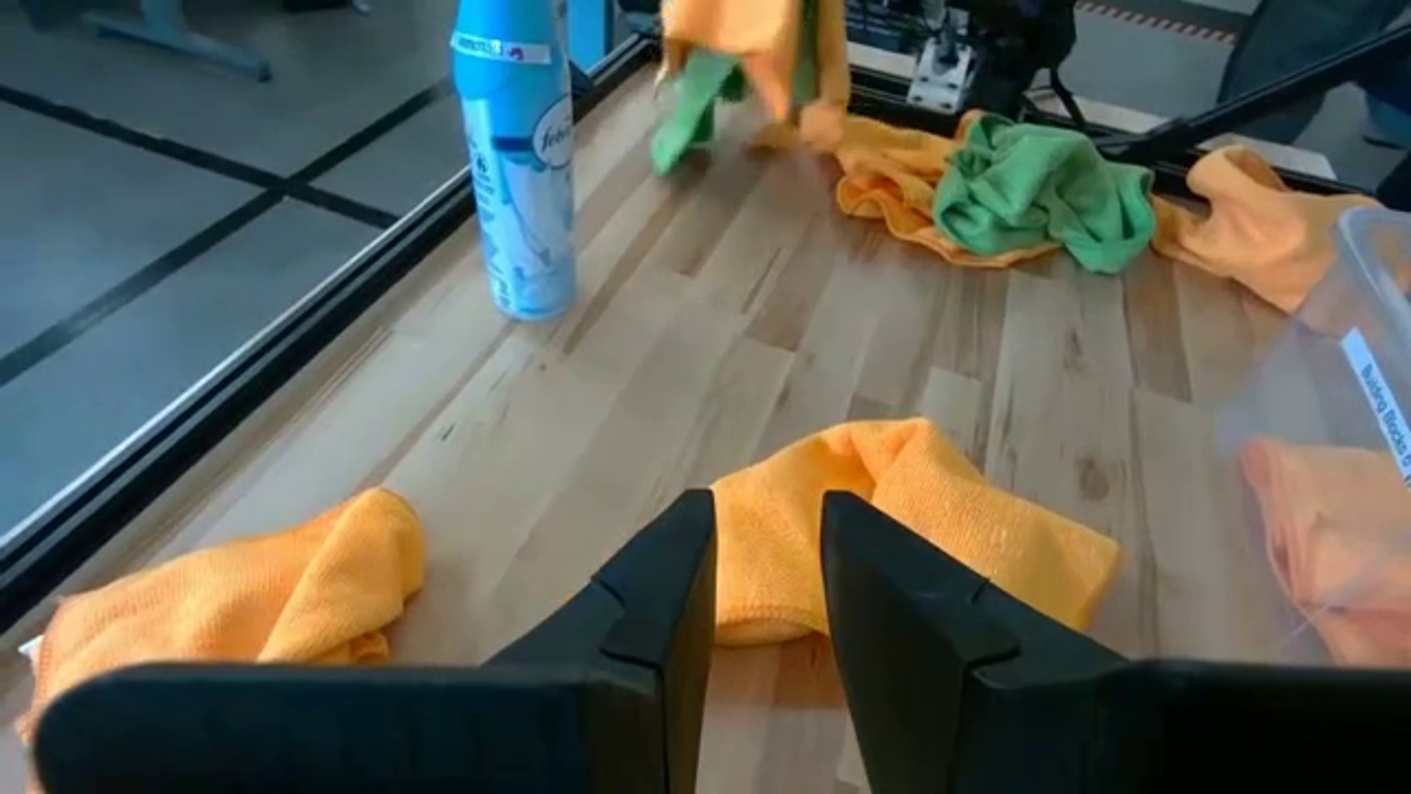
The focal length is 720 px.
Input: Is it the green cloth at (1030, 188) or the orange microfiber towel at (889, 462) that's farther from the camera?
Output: Probably the green cloth.
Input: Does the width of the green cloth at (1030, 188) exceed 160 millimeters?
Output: no
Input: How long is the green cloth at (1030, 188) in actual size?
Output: I'd say 174 millimeters.
